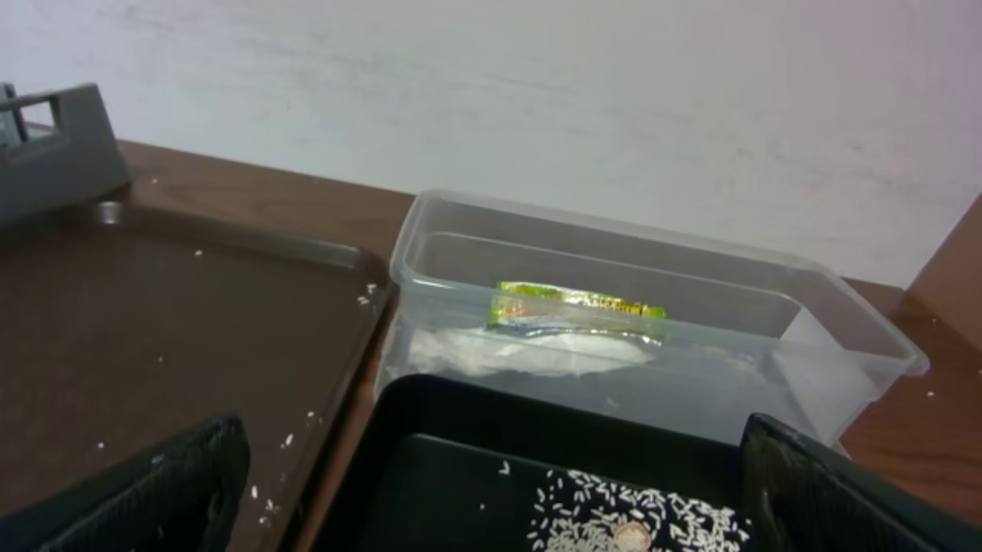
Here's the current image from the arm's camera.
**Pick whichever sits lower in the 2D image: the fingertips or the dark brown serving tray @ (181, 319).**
the fingertips

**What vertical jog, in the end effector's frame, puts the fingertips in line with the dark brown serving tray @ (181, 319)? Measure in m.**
0.104 down

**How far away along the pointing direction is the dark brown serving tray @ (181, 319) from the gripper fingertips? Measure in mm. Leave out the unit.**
231

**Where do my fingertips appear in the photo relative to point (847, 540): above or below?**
above

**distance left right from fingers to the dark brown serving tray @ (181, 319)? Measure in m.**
0.217 left

